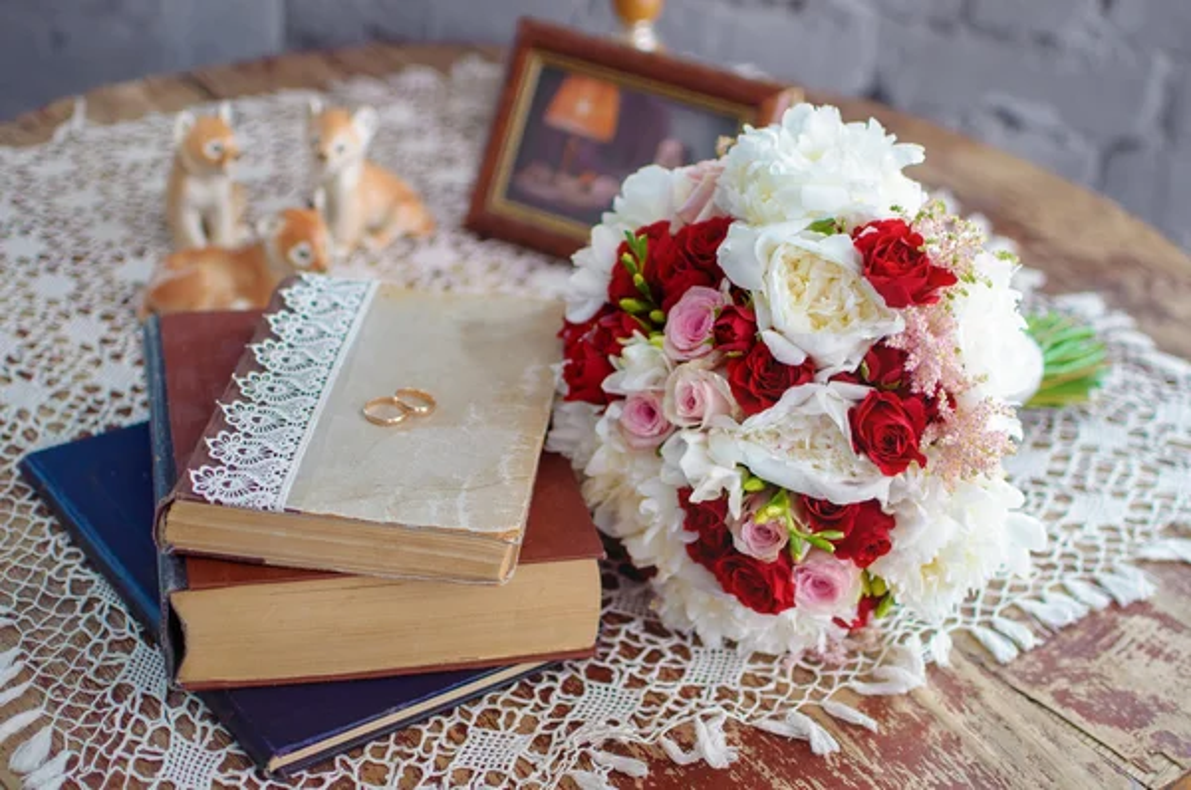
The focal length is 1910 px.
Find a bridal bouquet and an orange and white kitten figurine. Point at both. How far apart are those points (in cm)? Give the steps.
Bridal bouquet: at (796, 388), depth ~ 80.1 cm
Orange and white kitten figurine: at (241, 266), depth ~ 107.8 cm
Difference in the image plane ~ 29.3 cm
Depth difference = 107.8 - 80.1 = 27.7 cm
Straight-line distance = sqrt(difference in the image plane**2 + depth difference**2) = sqrt(29.3**2 + 27.7**2) = 40.3 cm
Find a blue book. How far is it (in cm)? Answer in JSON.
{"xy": [132, 566], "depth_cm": 85.1}
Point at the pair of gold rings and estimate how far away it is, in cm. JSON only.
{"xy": [399, 405], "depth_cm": 86.1}
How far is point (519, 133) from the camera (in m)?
1.203
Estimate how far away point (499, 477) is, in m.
0.820
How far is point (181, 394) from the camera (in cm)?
88.3
